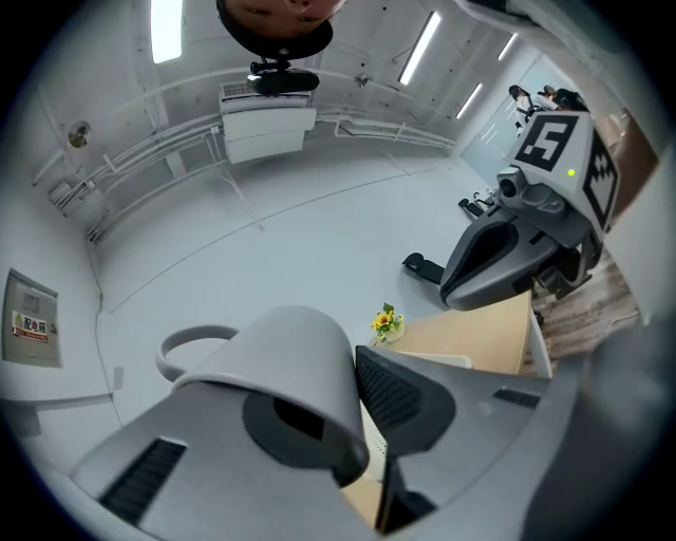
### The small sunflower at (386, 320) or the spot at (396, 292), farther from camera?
spot at (396, 292)

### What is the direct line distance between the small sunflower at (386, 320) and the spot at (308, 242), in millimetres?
875

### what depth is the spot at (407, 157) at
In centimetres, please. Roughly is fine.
267

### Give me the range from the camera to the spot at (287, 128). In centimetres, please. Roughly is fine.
126

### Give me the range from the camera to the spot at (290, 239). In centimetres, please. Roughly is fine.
130

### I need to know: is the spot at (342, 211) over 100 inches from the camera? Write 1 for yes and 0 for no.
0

